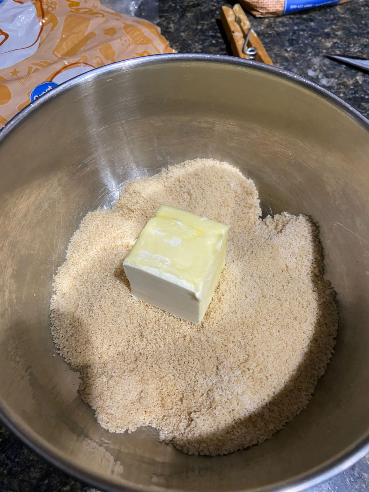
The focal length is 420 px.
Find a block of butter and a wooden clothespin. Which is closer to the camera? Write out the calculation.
Block of butter: pixel (177, 262), depth ≈ 26.2 cm
Wooden clothespin: pixel (241, 33), depth ≈ 36.3 cm
Depths: 26.2 < 36.3
Answer: block of butter
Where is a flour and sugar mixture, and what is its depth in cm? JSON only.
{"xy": [232, 333], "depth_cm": 27.9}
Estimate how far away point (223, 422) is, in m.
0.253
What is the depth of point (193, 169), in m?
0.340
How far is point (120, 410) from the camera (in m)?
0.257
